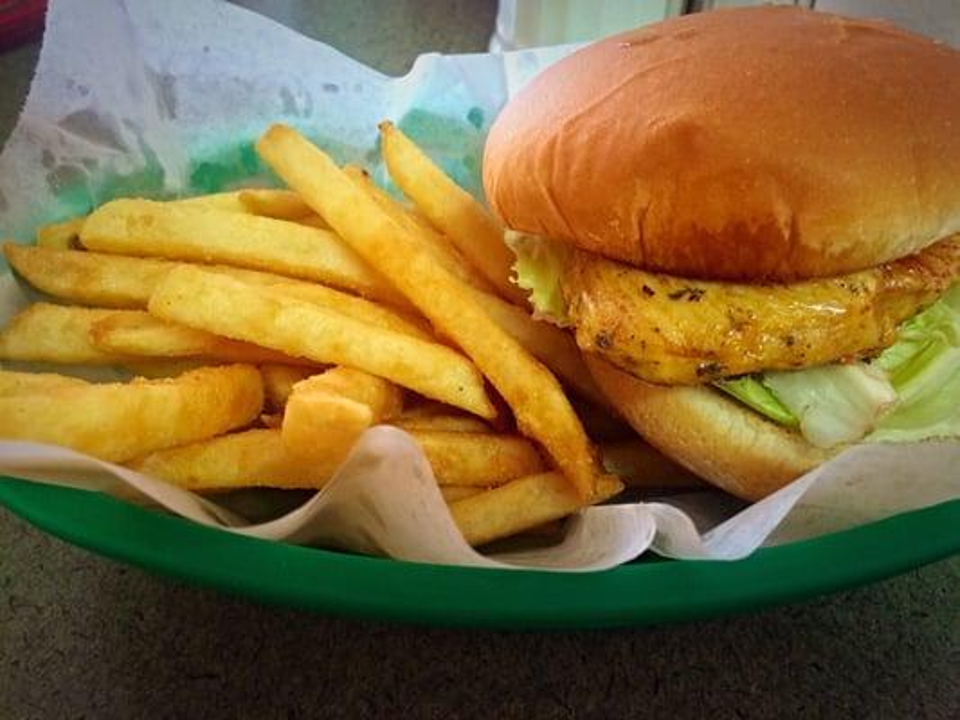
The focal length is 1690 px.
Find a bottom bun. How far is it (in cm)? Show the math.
Pixel: (710, 432)
Edges: (588, 366), (802, 474)
Apparent size = sqrt((802 - 588)^2 + (474 - 366)^2) = 240 px
Physical size: about 5.0 cm
Distance from the camera = focal length * physical size / apparent size = 1690 * 5.0 / 240 = 35.2 cm
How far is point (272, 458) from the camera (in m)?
0.345
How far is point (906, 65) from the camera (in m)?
0.358
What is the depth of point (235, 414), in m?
0.356
